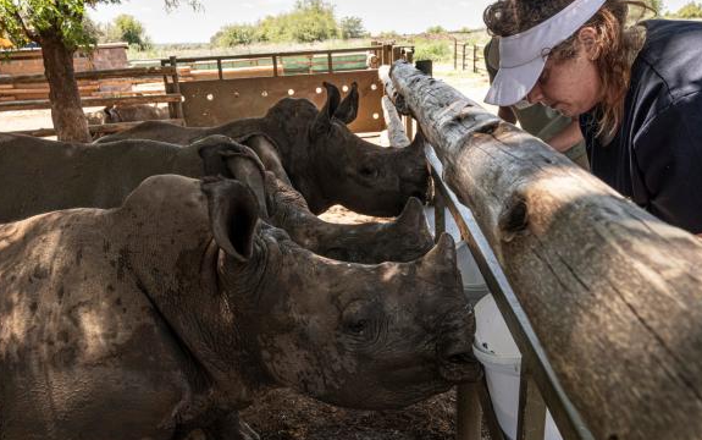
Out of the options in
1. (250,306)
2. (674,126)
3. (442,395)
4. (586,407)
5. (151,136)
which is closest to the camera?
(586,407)

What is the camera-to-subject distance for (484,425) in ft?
15.5

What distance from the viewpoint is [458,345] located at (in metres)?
2.60

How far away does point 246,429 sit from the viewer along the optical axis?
4.32 meters

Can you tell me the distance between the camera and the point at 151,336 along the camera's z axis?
278 centimetres

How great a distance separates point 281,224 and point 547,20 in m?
2.37

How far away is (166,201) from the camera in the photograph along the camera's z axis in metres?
2.91

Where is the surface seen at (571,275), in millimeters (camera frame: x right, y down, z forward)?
(549, 140, 1509)

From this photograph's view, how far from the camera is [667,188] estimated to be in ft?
7.81

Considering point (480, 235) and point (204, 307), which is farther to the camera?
point (480, 235)

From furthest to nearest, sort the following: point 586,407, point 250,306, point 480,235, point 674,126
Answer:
point 480,235, point 250,306, point 674,126, point 586,407

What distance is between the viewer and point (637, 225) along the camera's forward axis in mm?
1464

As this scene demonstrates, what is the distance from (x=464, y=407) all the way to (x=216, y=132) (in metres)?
4.12

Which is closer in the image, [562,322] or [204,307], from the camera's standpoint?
[562,322]

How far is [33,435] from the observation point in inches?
105

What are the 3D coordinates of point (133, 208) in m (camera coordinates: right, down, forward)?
(-1.04, -0.05, 2.96)

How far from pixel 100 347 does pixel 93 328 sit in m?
0.10

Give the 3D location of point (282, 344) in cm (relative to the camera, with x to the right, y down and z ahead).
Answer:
(-31, 57, 277)

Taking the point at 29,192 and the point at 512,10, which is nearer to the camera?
the point at 512,10

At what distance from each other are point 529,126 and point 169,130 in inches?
161

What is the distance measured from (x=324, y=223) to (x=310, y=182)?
277 centimetres

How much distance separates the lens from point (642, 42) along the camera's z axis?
2610mm

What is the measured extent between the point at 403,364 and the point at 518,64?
1454 millimetres
